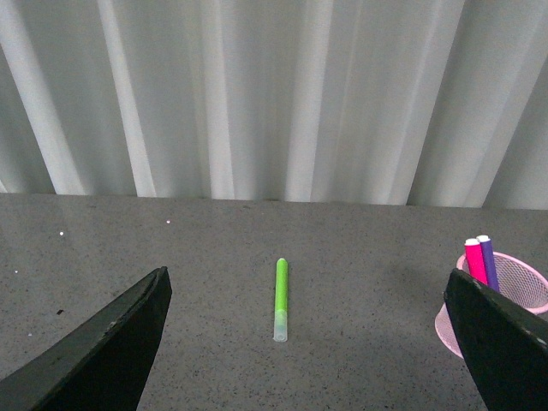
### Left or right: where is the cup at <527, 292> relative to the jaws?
right

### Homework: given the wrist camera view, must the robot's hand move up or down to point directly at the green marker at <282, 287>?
down

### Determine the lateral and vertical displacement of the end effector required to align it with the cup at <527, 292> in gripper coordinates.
right 27.2 cm; down 19.7 cm

